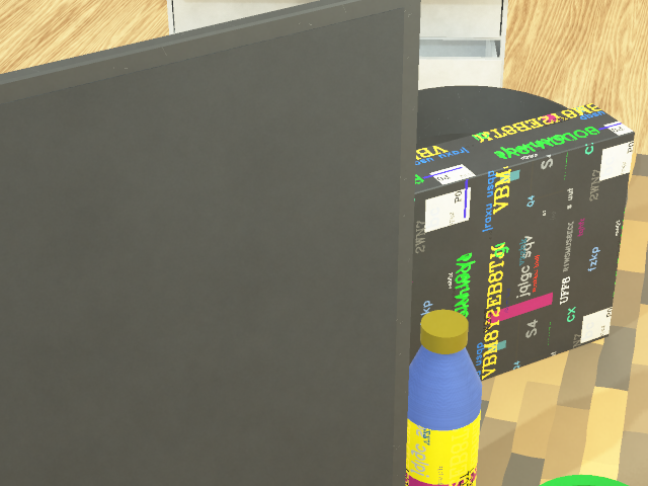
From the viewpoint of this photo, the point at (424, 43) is 256.7 cm away.
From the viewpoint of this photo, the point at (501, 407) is 104.8 cm away.
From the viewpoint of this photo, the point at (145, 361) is 62.7 cm away.
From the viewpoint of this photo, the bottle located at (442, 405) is 86.9 cm away.
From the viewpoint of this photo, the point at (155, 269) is 60.5 cm away.
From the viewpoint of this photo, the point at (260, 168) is 60.8 cm away.
